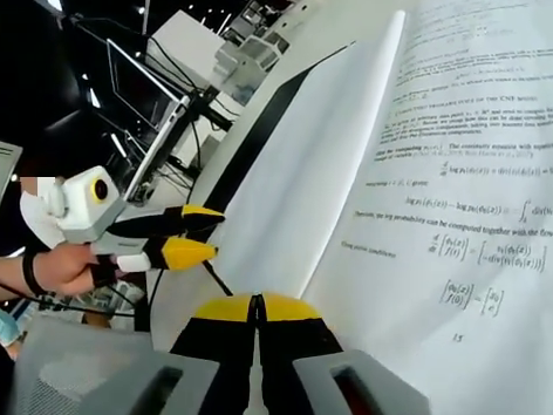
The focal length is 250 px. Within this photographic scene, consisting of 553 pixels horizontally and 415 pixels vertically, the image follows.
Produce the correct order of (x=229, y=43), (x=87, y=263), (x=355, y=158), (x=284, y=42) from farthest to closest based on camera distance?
(x=229, y=43)
(x=284, y=42)
(x=87, y=263)
(x=355, y=158)

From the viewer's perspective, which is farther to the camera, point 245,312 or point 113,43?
point 113,43

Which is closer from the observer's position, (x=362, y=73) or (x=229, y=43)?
(x=362, y=73)

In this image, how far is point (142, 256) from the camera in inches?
7.82

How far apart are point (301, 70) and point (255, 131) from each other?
0.137 meters

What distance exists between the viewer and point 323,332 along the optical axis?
7.7cm

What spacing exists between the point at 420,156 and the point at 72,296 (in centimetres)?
36.3

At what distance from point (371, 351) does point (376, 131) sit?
4.53 inches

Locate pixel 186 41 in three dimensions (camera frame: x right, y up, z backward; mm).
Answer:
(-1575, 3007, -3534)

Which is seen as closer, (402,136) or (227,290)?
(402,136)

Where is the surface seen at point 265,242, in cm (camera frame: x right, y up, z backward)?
(-0.8, -2.4, -17.2)

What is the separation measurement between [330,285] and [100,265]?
24.2 centimetres

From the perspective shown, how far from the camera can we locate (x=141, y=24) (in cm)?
288.0

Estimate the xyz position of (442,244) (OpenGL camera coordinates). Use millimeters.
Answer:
(59, -14, -72)

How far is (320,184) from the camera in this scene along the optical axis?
0.155 m

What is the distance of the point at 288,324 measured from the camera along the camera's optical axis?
8.2 cm

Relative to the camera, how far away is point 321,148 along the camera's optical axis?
17.9cm

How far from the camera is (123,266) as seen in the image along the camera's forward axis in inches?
7.71

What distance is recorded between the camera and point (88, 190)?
19.2 centimetres

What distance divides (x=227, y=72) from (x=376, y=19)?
396.0 centimetres

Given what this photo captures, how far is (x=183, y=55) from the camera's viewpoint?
3531mm

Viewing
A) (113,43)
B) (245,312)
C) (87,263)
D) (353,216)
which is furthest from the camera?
(113,43)
